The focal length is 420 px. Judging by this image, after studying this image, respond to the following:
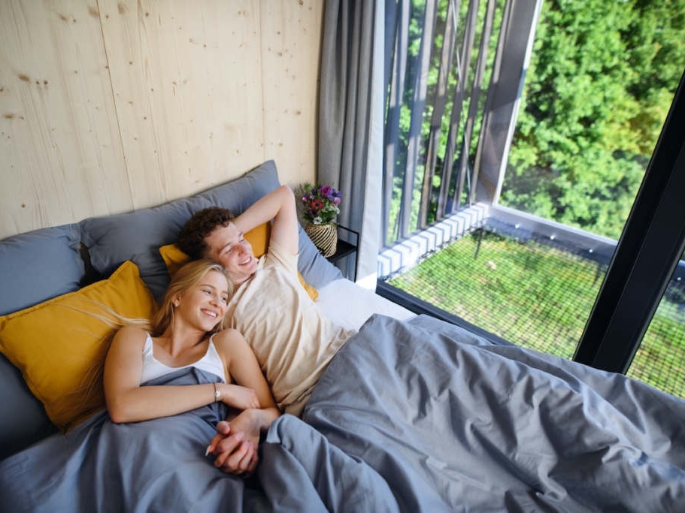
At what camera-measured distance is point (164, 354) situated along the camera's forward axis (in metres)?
1.20

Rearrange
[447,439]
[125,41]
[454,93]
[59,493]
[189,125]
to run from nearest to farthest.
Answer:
[59,493] → [447,439] → [125,41] → [189,125] → [454,93]

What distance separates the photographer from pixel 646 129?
165 centimetres

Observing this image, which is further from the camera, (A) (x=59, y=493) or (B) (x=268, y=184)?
(B) (x=268, y=184)

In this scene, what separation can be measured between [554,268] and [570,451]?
139 cm

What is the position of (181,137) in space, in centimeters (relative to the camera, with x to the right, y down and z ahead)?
(-63, -47, 165)

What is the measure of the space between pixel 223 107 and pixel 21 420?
50.7 inches

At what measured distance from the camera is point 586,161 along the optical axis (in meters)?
1.89

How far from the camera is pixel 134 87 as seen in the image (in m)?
1.46

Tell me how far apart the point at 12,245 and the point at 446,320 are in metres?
1.98

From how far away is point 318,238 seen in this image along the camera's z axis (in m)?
2.06

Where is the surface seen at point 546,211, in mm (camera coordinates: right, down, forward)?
(1008, -224, 2110)

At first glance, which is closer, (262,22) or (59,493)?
(59,493)

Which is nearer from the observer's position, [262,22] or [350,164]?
[262,22]

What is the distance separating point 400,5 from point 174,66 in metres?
1.08

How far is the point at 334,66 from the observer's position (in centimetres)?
205

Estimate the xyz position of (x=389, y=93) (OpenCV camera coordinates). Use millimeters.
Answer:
(235, -826, 2138)

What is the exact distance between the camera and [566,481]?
37.7 inches

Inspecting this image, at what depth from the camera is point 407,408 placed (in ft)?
3.63

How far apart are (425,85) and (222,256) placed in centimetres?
139

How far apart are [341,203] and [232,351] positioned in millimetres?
1254

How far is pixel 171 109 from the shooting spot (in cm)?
158

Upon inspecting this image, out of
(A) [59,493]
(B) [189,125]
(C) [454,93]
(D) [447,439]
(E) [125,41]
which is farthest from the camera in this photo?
(C) [454,93]
